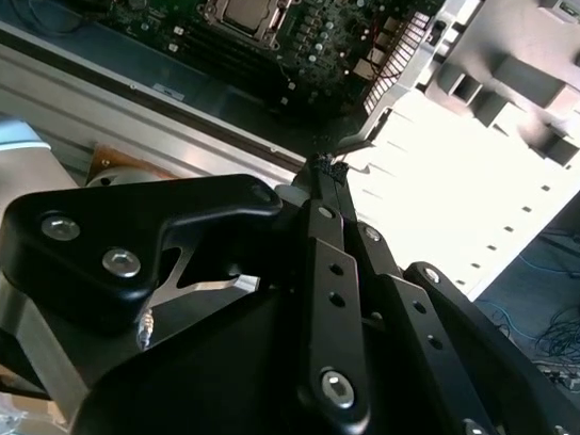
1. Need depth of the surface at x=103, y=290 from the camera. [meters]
0.071 meters
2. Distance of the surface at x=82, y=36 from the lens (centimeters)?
41.9 centimeters
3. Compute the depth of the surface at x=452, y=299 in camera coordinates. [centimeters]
10.9 centimeters
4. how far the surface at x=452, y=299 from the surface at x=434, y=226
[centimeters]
57.3 centimeters
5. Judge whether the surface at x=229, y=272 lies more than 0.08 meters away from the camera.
yes
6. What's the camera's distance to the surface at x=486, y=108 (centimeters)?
53.2 centimeters
